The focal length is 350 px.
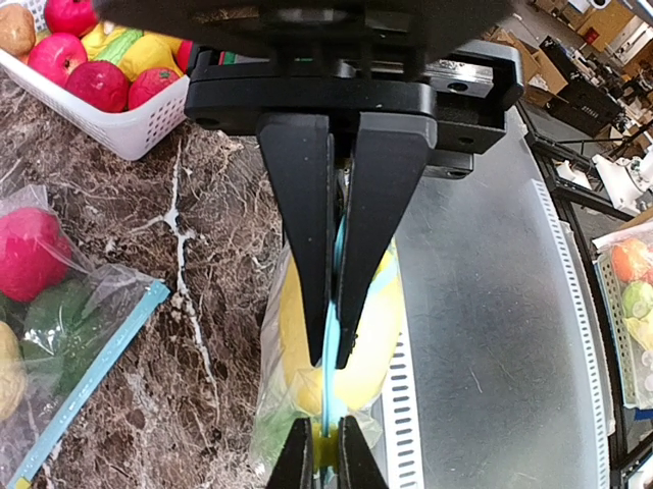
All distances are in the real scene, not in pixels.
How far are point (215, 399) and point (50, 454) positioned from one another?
15.9cm

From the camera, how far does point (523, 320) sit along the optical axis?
0.401 m

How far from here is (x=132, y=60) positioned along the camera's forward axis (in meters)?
0.311

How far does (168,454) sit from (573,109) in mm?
3754

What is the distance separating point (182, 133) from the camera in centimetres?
36.5

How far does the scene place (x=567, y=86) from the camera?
7.615ft

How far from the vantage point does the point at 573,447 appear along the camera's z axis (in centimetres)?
34.0

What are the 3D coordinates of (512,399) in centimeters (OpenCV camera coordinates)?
(23.1, 18.3, 34.4)

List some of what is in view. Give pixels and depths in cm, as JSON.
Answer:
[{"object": "blue zipper strip", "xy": [330, 395], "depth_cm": 9.5}, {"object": "red fruit", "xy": [24, 250], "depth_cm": 19.1}]

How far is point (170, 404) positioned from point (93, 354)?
3.02 inches

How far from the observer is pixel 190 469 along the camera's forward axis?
0.752ft

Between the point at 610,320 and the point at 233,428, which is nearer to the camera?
the point at 233,428

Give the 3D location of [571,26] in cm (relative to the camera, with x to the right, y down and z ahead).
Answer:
(398.6, -344.0, 371.5)

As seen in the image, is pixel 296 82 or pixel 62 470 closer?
pixel 296 82

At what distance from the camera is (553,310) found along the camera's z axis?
0.429m

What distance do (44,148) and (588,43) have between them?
21.116 ft

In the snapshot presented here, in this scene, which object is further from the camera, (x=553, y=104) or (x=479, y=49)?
(x=553, y=104)

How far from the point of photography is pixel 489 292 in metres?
0.399
